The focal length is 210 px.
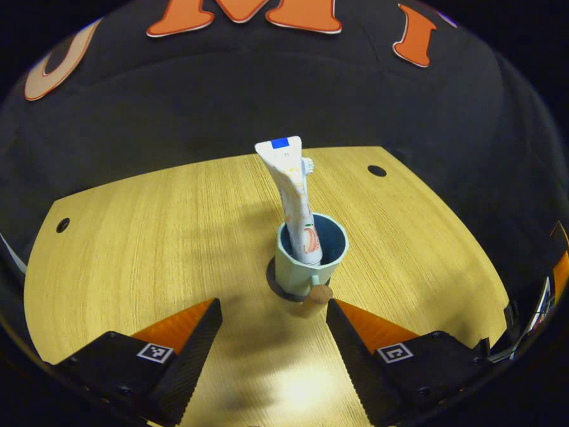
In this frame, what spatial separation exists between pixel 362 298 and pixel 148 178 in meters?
0.515

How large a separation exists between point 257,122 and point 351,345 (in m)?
0.474

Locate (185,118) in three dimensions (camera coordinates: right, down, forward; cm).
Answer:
(-20.4, -22.9, 34.8)

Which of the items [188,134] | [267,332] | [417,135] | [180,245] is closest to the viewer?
[267,332]

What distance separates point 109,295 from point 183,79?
446mm

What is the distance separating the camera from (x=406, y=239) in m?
0.321

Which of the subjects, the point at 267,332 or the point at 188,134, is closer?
the point at 267,332

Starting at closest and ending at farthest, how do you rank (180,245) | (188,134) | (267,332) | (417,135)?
(267,332), (180,245), (188,134), (417,135)

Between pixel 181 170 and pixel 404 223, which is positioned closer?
pixel 404 223

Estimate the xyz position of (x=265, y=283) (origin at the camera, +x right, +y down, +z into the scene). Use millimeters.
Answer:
(-25, 107, 257)

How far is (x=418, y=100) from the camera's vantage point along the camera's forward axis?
1.332 feet

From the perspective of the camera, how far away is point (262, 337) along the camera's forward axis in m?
0.201

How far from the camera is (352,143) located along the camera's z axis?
0.576 meters

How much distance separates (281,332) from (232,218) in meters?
0.218

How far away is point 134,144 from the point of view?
342mm

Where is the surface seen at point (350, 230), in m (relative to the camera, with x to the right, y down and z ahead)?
(0.111, 0.032, 0.331)

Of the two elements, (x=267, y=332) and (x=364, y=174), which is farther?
(x=364, y=174)

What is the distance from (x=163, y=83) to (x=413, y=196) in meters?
0.601

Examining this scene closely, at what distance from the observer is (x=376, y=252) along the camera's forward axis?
0.298 m

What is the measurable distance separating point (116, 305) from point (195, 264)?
6.08 inches

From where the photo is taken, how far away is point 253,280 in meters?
0.260

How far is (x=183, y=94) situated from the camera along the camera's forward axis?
0.298 metres

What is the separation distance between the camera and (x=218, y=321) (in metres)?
0.128
